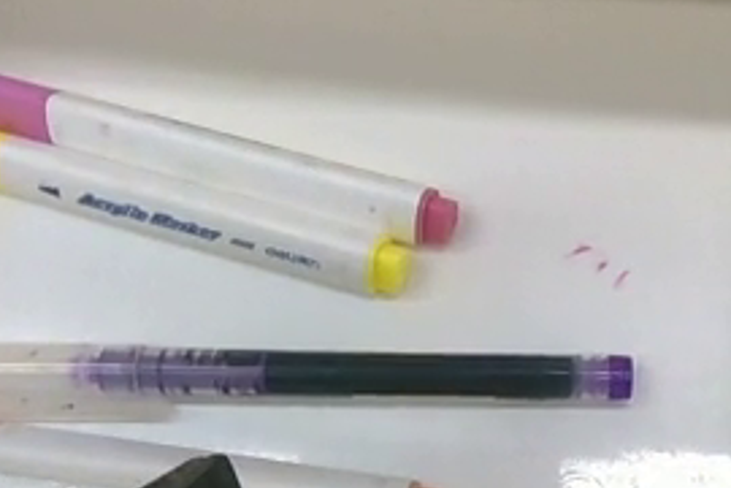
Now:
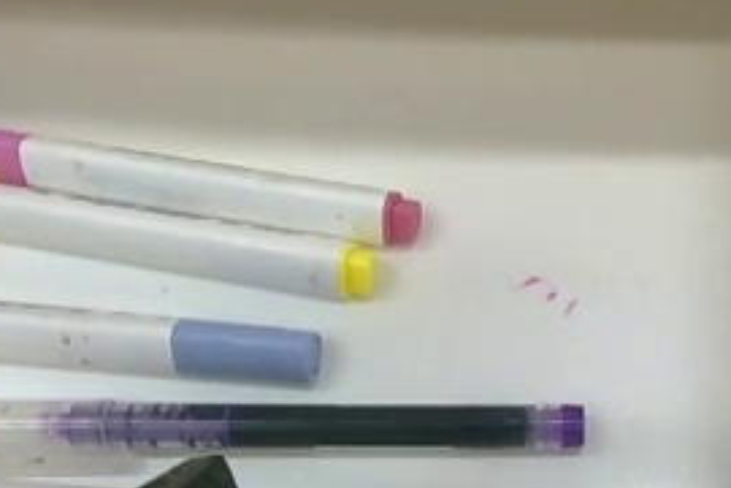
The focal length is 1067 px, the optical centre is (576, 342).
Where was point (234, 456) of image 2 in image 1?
[265, 417]
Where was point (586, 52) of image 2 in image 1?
[648, 10]
